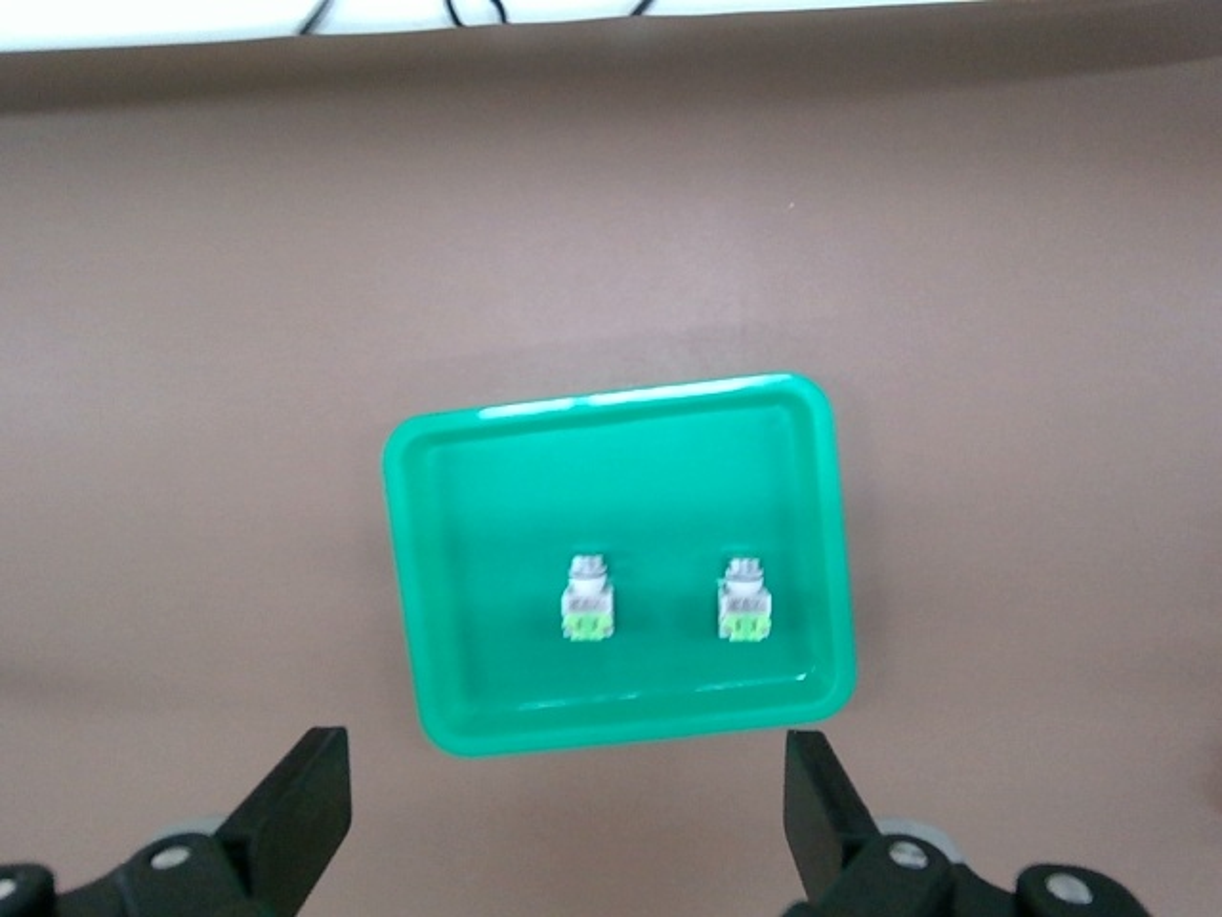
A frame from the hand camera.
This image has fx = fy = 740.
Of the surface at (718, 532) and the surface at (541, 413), the surface at (718, 532) is lower.
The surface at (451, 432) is 0.019m above the table.
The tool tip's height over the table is 0.411m.
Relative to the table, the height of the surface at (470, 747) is 0.025m.
